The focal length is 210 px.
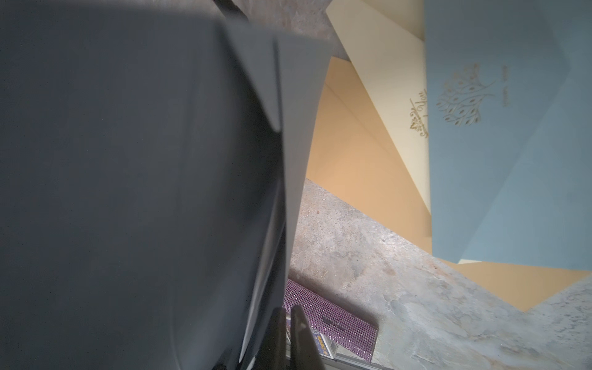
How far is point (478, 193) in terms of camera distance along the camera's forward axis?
0.152 metres

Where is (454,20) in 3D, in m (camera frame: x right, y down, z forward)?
(0.105, -0.102, 0.129)

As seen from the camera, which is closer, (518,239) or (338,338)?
(518,239)

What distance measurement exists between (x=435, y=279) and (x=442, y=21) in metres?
0.193

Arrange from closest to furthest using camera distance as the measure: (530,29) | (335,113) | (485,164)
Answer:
1. (530,29)
2. (485,164)
3. (335,113)

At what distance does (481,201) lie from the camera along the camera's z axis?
152 millimetres

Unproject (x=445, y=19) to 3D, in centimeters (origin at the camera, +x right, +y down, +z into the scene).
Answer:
(10.1, -10.4, 13.2)

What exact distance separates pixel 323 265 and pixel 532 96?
0.232 m

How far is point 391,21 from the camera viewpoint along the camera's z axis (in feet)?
0.485

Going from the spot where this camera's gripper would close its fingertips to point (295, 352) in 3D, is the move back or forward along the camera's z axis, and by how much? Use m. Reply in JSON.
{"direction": "back", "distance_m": 0.029}

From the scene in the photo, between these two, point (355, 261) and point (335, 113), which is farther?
point (355, 261)

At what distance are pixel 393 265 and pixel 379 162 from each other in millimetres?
105

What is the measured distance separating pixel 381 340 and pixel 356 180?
201 mm

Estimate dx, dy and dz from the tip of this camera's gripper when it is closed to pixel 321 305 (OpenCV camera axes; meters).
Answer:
(0.046, 0.084, 0.179)

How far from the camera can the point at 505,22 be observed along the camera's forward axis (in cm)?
11.8

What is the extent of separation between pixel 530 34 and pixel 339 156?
13.3 centimetres

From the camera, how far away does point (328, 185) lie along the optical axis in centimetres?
23.1

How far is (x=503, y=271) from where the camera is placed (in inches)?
6.32

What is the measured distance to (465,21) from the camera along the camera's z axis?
4.99 inches

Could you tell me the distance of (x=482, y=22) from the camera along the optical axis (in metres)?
0.123

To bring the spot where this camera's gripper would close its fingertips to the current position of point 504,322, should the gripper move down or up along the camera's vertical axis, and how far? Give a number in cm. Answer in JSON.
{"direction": "down", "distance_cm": 4.8}

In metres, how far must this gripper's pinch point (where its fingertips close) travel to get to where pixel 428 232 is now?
0.154

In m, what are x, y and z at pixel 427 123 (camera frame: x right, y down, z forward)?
(0.106, -0.051, 0.155)

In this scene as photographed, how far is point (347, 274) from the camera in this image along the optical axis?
26.1cm

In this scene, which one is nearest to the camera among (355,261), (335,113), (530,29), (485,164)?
(530,29)

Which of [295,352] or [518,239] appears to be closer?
[295,352]

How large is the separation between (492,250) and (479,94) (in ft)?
0.356
